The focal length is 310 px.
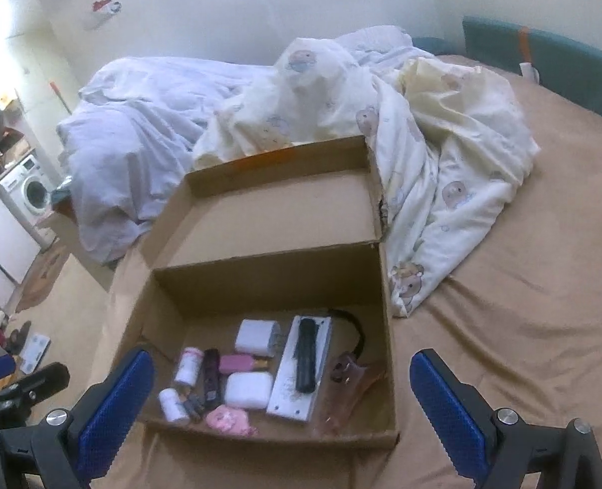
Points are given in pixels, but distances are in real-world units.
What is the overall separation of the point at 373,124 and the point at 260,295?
0.963ft

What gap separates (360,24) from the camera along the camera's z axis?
1332 mm

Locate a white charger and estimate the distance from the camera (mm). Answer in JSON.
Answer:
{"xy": [254, 335], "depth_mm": 344}

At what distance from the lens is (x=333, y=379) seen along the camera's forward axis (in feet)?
1.001

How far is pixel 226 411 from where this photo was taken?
0.955 feet

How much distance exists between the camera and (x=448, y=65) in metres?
0.452

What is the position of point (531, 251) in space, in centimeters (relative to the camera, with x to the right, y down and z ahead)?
(31.4, 0.3, 33.3)

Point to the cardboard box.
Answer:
(383,319)

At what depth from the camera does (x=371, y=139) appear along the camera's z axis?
412 mm

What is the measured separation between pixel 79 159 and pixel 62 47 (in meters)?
1.551

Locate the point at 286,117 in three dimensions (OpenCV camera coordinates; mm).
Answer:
(-22, -207, 474)

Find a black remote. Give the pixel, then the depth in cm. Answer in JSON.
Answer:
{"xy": [305, 355], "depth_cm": 30.0}

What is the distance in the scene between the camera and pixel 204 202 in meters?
0.474

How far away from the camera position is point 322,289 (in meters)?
0.352

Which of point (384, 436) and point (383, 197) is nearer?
point (384, 436)

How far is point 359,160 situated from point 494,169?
0.215 m

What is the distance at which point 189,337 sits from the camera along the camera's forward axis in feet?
1.300

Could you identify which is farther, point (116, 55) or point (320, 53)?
point (116, 55)

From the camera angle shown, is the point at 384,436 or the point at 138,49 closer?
the point at 384,436

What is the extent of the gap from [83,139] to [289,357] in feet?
1.969
